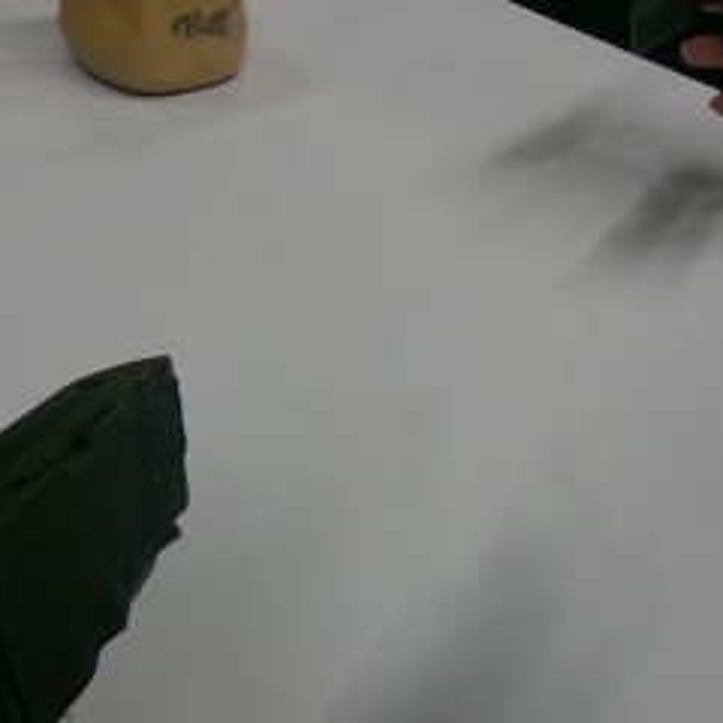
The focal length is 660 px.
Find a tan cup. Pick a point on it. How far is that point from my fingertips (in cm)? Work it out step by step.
Where the fingertips would meet: at (498, 405), depth ≈ 11.4 cm
Tan cup: at (158, 46), depth ≈ 29.1 cm
Forward = object depth − fingertip depth = 29.1 − 11.4 = 17.7 cm
Right of the fingertips ≈ -13.7 cm
Down from the fingertips ≈ -14.9 cm
Straight-line distance = √(forward² + right² + down²) = √(17.7² + (-13.7)² + (-14.9)²) = 26.9 cm
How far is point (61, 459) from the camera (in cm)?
7.0
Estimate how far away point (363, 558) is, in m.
0.168
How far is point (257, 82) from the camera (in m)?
0.344
